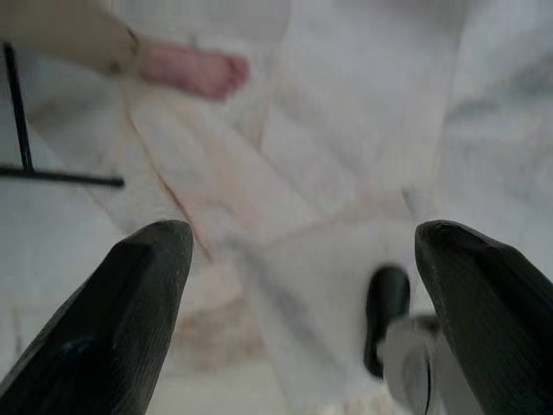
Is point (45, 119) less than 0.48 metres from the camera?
nope
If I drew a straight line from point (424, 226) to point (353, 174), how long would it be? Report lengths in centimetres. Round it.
53 centimetres
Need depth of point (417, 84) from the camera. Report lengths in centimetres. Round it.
62 centimetres
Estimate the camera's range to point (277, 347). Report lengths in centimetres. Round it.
60 centimetres
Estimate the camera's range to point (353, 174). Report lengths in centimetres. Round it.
62 centimetres
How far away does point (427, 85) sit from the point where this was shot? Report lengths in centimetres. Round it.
62 centimetres
